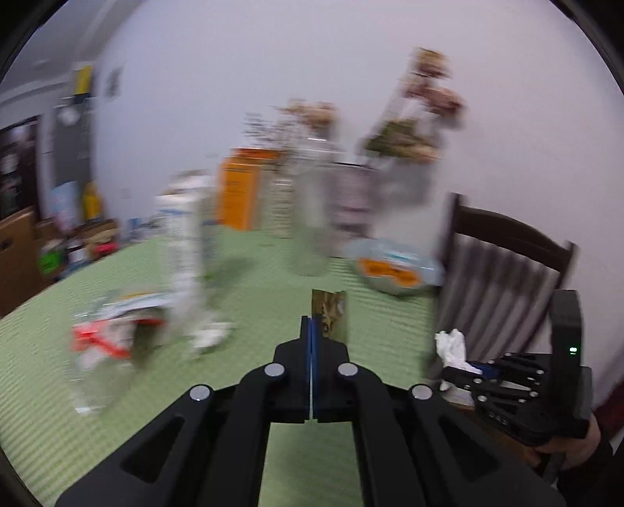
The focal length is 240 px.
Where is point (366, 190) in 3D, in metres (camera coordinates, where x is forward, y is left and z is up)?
(0.543, -0.136, 0.175)

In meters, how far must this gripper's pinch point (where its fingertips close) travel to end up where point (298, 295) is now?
0.326

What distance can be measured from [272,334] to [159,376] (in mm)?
183

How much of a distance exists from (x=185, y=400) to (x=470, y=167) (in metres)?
0.709

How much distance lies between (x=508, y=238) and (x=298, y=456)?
0.589m

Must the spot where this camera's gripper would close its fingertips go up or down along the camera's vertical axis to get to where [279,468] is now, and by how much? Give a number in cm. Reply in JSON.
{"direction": "down", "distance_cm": 17.0}

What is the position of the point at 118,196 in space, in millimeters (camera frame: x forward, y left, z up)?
(1466, 1584, 556)

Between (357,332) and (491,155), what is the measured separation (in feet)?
1.883

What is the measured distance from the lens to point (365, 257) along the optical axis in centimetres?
56.6

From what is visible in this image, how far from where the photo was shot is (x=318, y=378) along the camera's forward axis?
8.2 cm

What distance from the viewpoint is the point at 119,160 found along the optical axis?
1306 mm

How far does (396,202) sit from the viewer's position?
0.637 meters

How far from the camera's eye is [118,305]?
25.8 cm

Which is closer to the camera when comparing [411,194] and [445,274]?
[445,274]

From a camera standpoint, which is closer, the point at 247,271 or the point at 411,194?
the point at 247,271

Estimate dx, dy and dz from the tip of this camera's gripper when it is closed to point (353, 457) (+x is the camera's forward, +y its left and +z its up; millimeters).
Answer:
(58, -47, -170)

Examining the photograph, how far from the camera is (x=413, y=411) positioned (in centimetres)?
6.1

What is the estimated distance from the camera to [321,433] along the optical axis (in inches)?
8.51

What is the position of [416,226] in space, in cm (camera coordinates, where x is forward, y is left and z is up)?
(63.5, -30.7, 10.5)

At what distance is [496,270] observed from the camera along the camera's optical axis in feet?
1.521

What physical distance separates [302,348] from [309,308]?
326 mm

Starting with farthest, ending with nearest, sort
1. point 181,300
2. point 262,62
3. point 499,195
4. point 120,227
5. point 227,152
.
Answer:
point 120,227, point 227,152, point 262,62, point 499,195, point 181,300

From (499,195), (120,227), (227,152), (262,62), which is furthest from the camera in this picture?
(120,227)

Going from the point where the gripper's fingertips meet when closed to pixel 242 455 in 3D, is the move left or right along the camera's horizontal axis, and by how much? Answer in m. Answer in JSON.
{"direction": "left", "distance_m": 0.017}

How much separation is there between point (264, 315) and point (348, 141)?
0.531 m

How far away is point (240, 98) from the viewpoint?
0.714 meters

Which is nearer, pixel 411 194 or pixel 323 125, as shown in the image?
pixel 323 125
